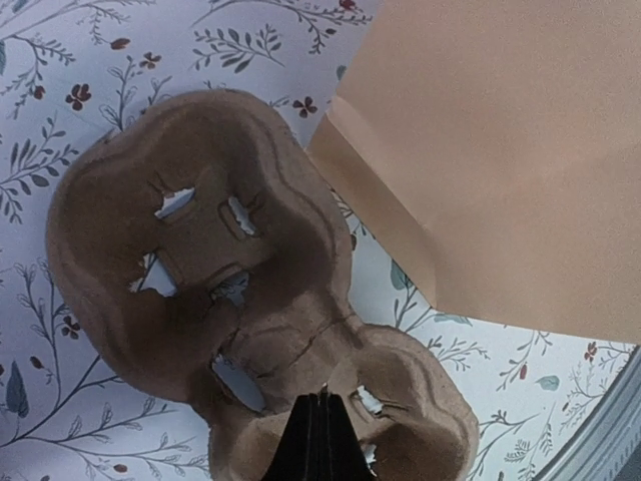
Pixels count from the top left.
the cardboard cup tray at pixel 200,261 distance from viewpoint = 6 inches.
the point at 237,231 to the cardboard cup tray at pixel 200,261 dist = 1 inch.
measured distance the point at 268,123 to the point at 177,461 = 7 inches.
